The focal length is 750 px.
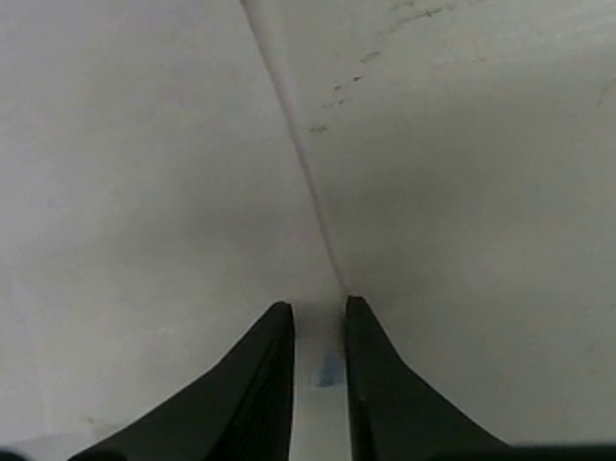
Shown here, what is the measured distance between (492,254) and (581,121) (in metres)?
0.029

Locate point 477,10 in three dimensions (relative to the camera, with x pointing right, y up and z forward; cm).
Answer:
(2.9, 3.8, 12.6)

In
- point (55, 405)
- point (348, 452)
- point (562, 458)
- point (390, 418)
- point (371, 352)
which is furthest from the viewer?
point (55, 405)

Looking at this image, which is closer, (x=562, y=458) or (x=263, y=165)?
(x=562, y=458)

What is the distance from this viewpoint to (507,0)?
0.124 meters

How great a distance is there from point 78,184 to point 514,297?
0.313 ft

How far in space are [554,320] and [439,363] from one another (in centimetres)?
2.5

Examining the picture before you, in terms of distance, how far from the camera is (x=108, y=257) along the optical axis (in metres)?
0.168

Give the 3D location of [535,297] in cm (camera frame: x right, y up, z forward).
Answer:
(4.3, -1.3, 13.7)

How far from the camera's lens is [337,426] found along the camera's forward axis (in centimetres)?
16.1

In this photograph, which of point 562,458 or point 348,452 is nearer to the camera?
point 562,458

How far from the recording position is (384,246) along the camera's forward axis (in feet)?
0.475

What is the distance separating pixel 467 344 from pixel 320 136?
5.0 cm

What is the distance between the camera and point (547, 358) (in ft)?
0.460

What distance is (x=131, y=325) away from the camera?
17.2 cm

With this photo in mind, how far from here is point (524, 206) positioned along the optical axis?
0.133m

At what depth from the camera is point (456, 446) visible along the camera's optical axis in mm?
77

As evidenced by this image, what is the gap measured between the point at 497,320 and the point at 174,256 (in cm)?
6.9

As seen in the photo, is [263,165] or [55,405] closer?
[263,165]

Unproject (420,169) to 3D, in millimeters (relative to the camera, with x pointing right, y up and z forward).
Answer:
(21, 11, 138)

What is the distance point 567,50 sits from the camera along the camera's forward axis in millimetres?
123

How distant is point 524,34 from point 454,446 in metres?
0.076

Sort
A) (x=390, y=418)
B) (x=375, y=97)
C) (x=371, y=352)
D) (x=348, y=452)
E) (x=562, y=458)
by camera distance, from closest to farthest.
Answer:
(x=562, y=458), (x=390, y=418), (x=371, y=352), (x=375, y=97), (x=348, y=452)
